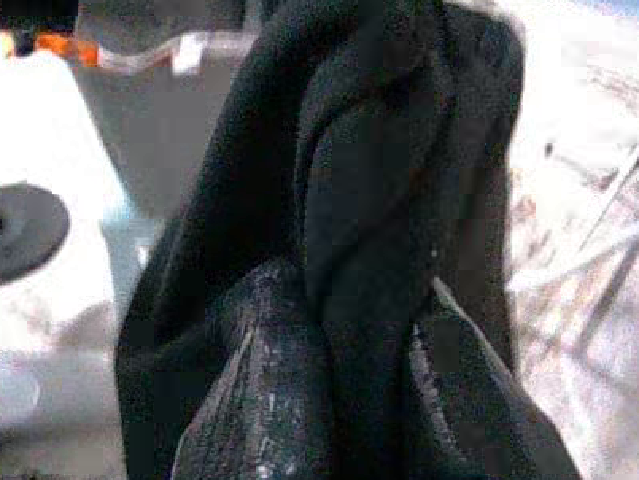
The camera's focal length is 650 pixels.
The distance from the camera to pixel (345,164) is 7.5 centimetres.
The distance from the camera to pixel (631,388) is 105.4 centimetres.
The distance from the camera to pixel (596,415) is 102.2 centimetres.
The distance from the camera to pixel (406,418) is 6.5 centimetres.
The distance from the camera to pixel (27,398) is 41.2 centimetres.
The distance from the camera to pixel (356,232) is 7.3 centimetres.
